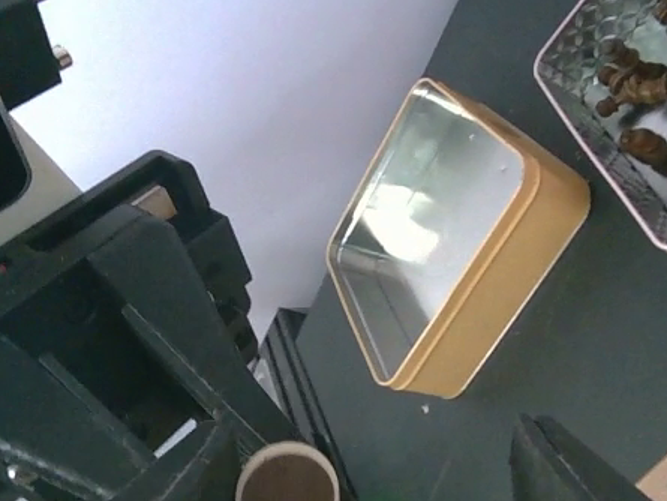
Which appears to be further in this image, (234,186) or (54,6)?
(234,186)

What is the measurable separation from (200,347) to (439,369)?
0.292 meters

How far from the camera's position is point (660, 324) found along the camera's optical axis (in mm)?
288

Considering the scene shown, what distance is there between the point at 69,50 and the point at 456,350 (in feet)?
1.506

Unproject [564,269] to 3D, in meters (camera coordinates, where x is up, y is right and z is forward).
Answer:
(-0.012, 0.142, 0.355)

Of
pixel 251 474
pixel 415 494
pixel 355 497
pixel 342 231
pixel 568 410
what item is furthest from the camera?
pixel 342 231

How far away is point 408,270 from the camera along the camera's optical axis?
0.506m

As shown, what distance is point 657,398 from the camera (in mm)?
279

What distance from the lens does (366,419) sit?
51.1 centimetres

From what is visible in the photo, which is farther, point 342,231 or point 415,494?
point 342,231

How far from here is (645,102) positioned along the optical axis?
319 millimetres

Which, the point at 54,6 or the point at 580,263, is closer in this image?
the point at 580,263

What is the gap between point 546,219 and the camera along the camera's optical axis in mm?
341

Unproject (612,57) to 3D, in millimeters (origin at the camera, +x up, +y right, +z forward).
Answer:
(114, 164, 335)

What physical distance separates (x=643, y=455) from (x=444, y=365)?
137mm

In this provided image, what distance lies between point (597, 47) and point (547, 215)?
112mm

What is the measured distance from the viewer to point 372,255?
1.811 feet

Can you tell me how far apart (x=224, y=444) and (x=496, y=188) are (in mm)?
380

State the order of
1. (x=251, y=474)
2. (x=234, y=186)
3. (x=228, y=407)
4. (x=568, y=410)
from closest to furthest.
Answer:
(x=251, y=474) → (x=228, y=407) → (x=568, y=410) → (x=234, y=186)

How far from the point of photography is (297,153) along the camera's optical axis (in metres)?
0.672

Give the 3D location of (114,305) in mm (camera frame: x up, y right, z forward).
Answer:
(-13, -52, 142)

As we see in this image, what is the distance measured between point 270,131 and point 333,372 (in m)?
0.271

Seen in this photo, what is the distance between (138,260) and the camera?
0.433 ft
